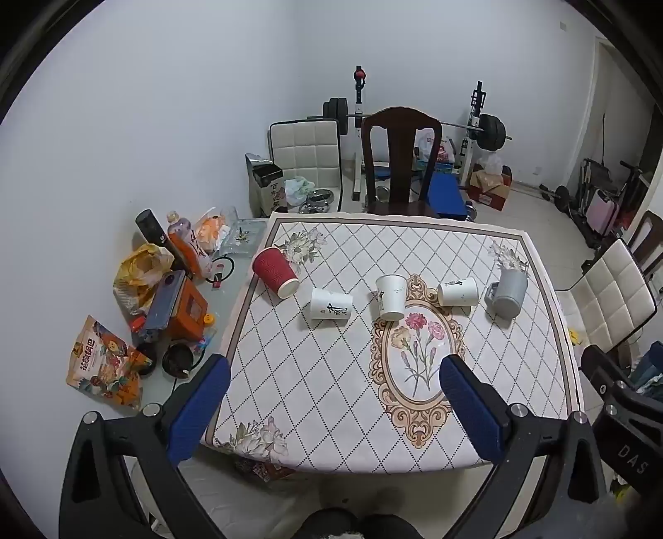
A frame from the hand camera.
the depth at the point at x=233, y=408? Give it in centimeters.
45.6
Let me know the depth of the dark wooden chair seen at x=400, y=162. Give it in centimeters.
119.9
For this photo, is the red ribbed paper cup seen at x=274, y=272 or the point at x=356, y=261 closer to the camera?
red ribbed paper cup seen at x=274, y=272
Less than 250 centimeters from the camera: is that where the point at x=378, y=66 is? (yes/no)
yes
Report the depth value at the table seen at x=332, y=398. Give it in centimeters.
46.6
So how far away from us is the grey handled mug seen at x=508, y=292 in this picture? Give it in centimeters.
49.8
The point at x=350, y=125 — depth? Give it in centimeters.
197.3
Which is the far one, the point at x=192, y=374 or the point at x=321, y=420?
point at x=192, y=374
